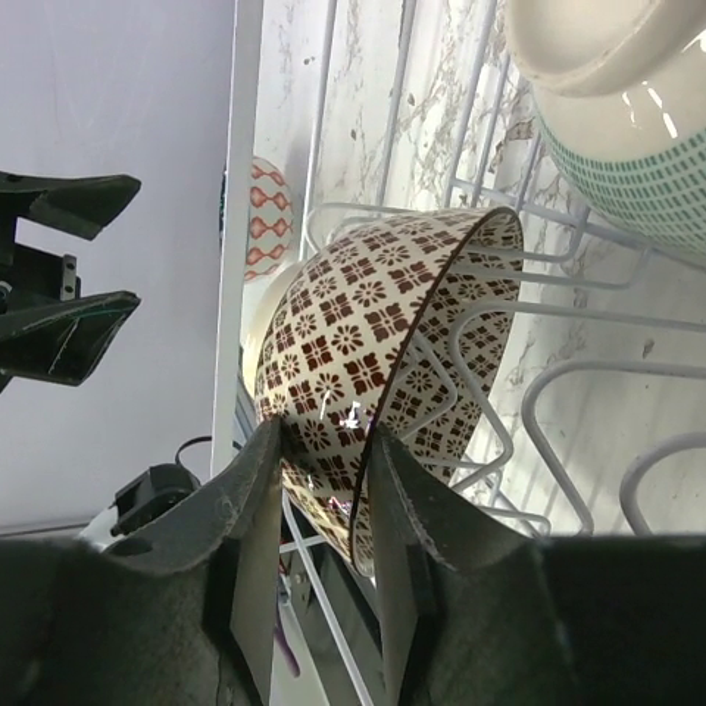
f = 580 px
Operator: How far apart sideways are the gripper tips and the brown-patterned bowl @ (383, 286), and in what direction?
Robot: right by 1.4 centimeters
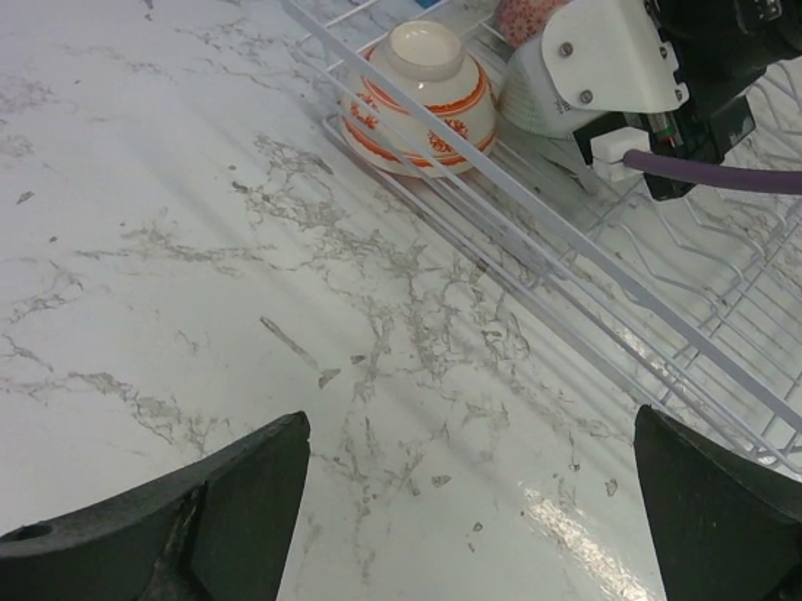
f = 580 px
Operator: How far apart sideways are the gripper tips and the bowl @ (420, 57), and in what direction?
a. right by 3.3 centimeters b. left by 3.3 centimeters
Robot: b
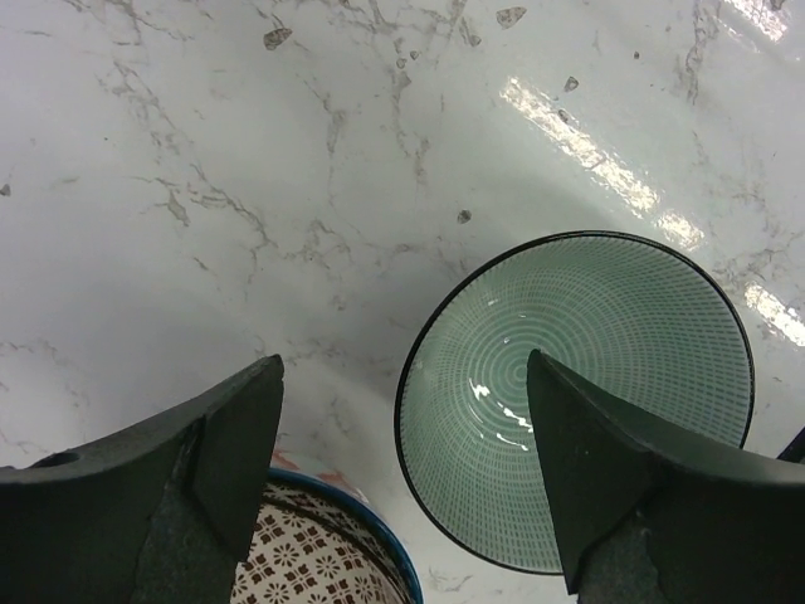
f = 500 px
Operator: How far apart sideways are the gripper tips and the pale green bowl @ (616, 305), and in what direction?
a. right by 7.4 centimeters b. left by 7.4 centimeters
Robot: a
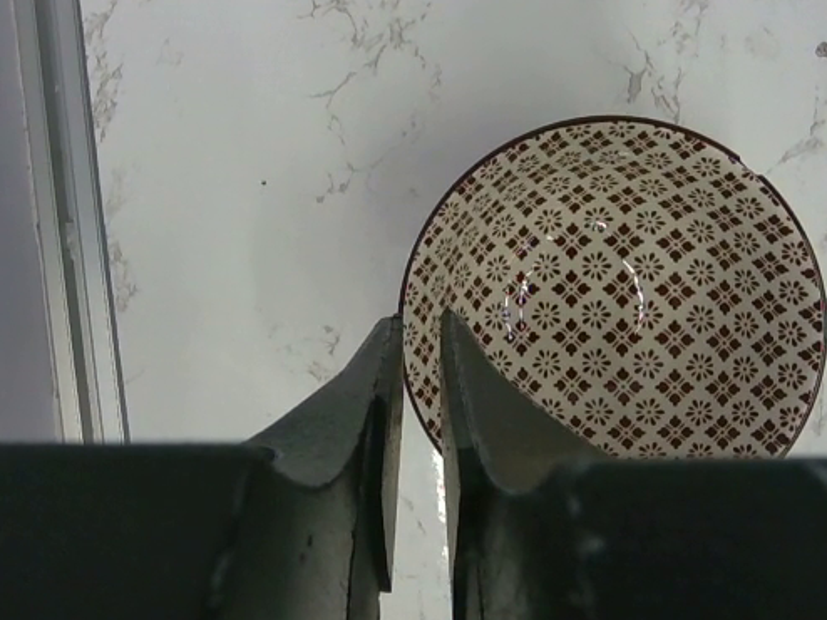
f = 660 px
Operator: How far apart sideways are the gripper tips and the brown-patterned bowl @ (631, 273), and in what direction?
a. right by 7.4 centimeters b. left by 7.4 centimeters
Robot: a
